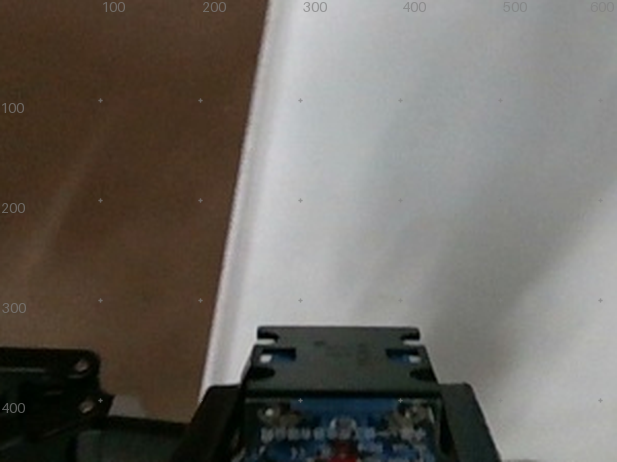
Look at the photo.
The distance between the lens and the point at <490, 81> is 9.4 inches.
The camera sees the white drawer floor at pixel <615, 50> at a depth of 9.2 inches.
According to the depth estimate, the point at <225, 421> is 5.9 inches from the camera.
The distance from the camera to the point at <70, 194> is 17.0 inches.
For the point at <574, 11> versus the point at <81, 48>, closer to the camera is the point at <574, 11>.
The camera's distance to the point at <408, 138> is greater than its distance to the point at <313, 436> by 4.4 inches.
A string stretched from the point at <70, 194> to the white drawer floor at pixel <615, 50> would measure 11.7 inches.
